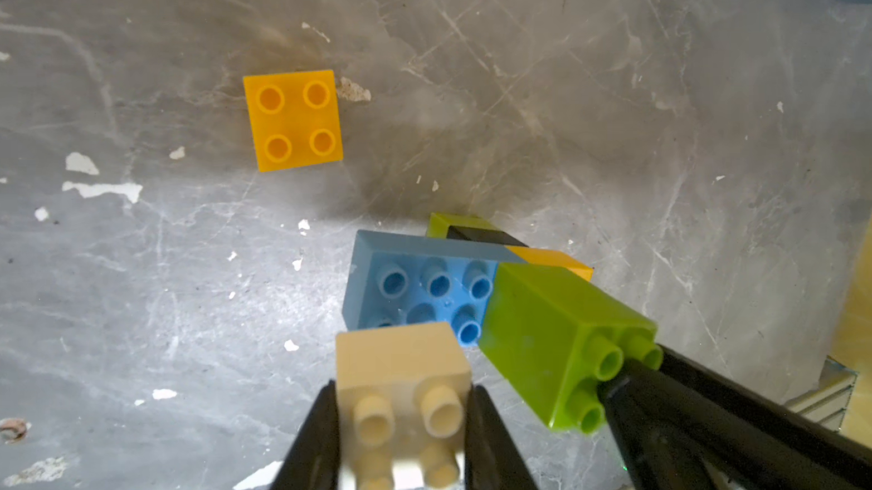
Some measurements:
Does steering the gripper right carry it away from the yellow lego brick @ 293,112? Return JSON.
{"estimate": true}
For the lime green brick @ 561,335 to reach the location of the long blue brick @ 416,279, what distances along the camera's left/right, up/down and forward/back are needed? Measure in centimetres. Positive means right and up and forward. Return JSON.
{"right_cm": -3.8, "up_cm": 1.0, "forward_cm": 1.9}
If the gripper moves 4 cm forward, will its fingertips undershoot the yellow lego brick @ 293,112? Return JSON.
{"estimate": true}
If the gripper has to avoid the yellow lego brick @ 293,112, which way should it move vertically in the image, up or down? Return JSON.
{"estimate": "down"}
